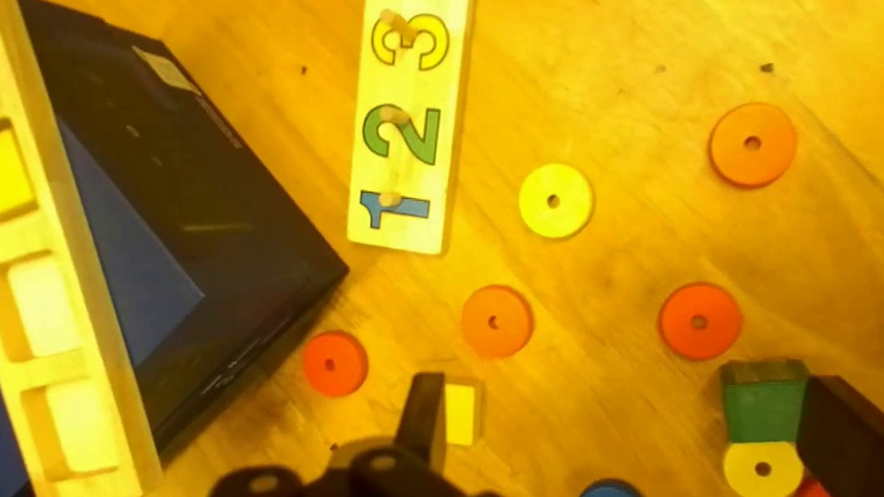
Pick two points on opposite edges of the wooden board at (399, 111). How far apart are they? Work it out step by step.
True size: about 5.5 cm
Edges: (357, 108), (459, 117)
Size in pixels = sqrt((459 - 357)^2 + (117 - 108)^2) = 102 px
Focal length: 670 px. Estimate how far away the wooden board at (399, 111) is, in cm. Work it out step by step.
Distance = focal length * true size / size in pixels = 670 * 5.5 / 102 = 36.1 cm
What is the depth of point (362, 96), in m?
0.34
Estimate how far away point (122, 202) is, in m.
0.26
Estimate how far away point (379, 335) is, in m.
0.37
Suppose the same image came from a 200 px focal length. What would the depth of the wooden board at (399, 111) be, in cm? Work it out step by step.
Distance = focal length * true size / size in pixels = 200 * 5.5 / 102 = 10.8 cm
